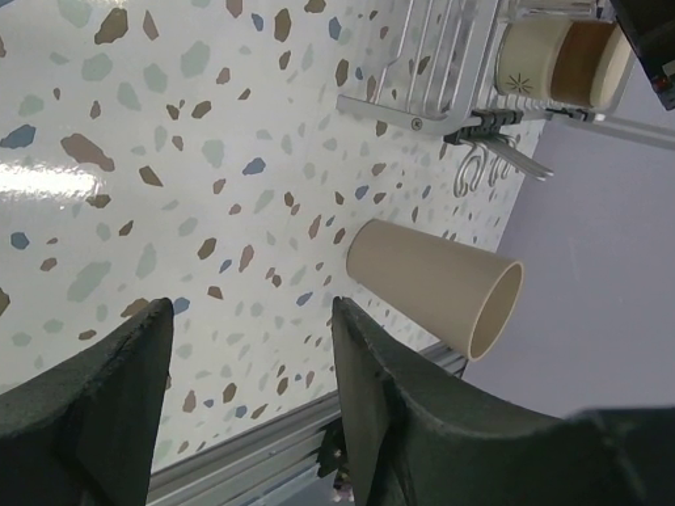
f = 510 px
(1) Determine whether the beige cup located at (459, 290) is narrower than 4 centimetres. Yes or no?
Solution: No.
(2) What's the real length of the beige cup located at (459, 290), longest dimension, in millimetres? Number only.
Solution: 145
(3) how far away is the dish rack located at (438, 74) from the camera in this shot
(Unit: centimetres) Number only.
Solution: 46
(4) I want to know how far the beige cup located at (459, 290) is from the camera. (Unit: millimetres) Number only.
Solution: 381
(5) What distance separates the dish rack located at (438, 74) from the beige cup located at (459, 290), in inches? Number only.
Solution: 8
